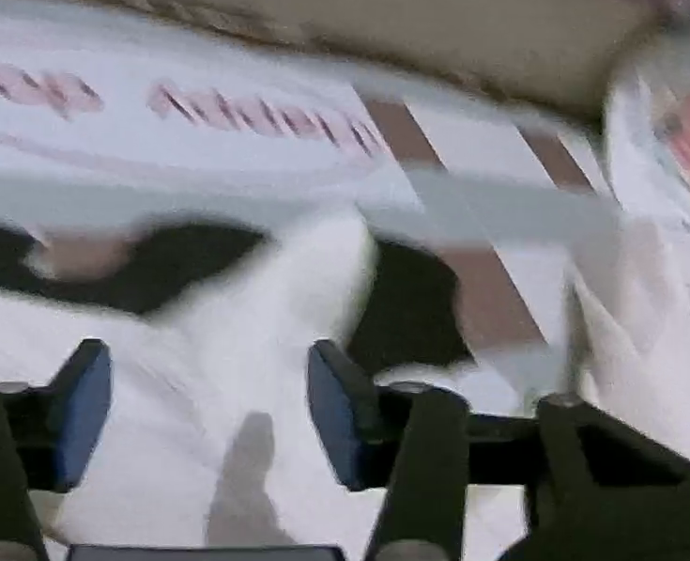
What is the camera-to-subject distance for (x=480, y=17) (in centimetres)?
52.0

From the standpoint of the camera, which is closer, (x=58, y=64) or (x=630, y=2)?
(x=58, y=64)

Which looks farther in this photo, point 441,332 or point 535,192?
point 535,192

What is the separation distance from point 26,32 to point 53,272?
15.3 cm

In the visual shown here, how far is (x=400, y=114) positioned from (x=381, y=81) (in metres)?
0.034

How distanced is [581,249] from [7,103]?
41.7 cm

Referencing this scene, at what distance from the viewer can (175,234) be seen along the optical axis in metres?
0.306

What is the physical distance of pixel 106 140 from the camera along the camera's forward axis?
315 millimetres

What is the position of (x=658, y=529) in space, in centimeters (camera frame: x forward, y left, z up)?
(7.1, -3.6, -2.8)

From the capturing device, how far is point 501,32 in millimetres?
544

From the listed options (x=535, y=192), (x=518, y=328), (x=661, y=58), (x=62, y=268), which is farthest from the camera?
(x=661, y=58)

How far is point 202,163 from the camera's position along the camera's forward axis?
0.345m

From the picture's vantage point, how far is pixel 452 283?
15.86 inches

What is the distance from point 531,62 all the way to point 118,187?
424 millimetres

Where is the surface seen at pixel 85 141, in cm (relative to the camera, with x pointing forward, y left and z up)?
(30.8, 11.9, 6.4)

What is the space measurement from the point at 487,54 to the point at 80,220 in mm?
402

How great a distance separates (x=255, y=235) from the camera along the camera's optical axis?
335 millimetres

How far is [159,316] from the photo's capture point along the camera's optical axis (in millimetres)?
271

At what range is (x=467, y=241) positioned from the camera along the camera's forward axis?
44.0 centimetres

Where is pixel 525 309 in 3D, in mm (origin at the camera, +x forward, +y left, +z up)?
(431, -113, -19)

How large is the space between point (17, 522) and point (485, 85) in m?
0.594

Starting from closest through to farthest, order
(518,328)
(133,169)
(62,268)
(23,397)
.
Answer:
(23,397) → (62,268) → (133,169) → (518,328)

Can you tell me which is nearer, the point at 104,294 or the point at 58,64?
the point at 104,294
